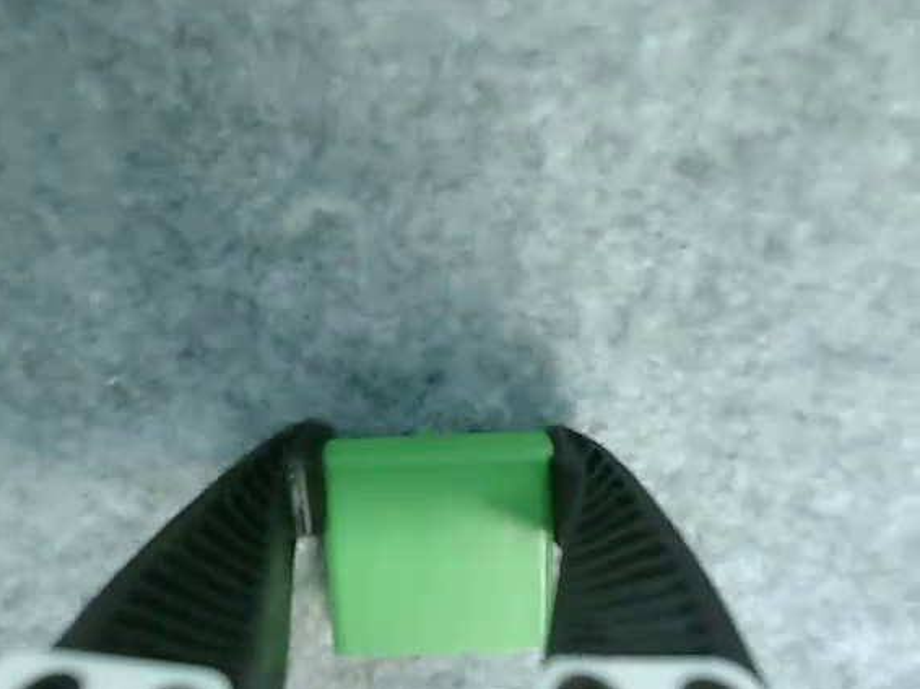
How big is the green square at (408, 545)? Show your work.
Actual size ~ 3.3 cm
Endpoints: (325, 548), (551, 541)
Size in pixels = sqrt((551 - 325)**2 + (548 - 541)**2) = 226 px
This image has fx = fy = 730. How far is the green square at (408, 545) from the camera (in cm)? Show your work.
Distance = focal length * actual size / size in pixels = 730 * 3.3 / 226 = 10.7 cm
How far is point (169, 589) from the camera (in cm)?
8.5
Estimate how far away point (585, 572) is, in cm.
9.0
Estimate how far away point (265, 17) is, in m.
0.102
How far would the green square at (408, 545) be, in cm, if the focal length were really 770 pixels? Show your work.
Distance = focal length * actual size / size in pixels = 770 * 3.3 / 226 = 11.2 cm
